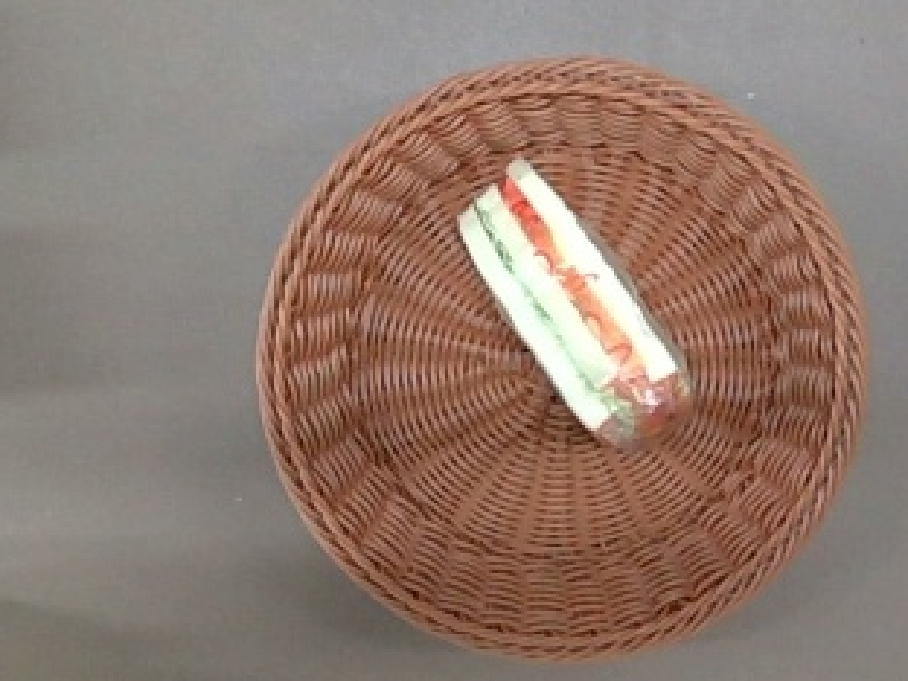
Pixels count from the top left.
Not the length, the width: how wide is the basket? (in cm)
around 29 cm
I'm trying to tell which is farther from the camera, the sandwich or the basket.
the basket
